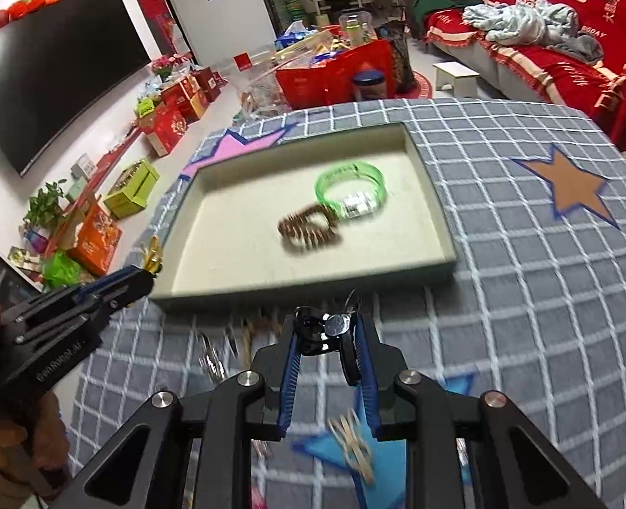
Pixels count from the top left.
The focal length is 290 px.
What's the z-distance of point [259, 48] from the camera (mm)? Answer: 3684 mm
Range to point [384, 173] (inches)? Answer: 12.1 in
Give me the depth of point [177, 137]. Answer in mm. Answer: 2034 mm
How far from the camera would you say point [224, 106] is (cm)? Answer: 226.5 cm
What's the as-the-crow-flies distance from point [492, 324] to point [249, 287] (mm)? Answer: 192 mm
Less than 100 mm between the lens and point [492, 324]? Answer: no
